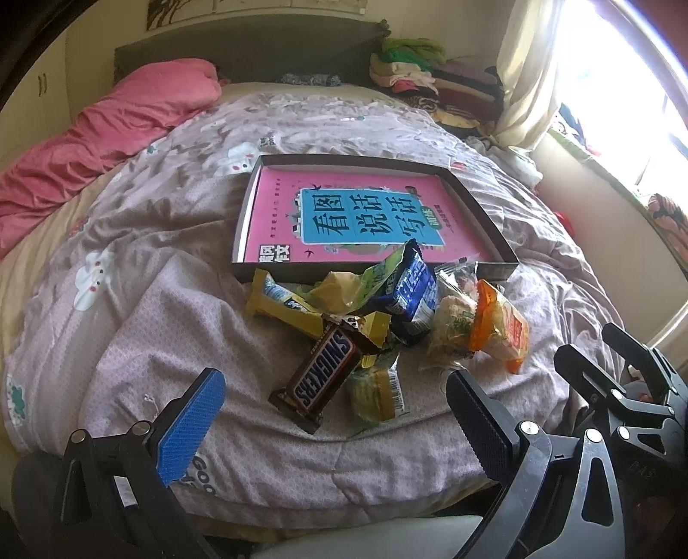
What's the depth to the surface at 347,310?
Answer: 19.0 cm
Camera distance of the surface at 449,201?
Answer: 36.1 cm
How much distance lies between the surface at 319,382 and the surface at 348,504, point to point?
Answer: 9.6 cm
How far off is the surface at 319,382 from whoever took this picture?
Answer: 16.0 cm
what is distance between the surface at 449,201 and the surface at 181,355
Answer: 39.2 cm
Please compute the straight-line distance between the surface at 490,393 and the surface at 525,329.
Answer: 7.3 cm
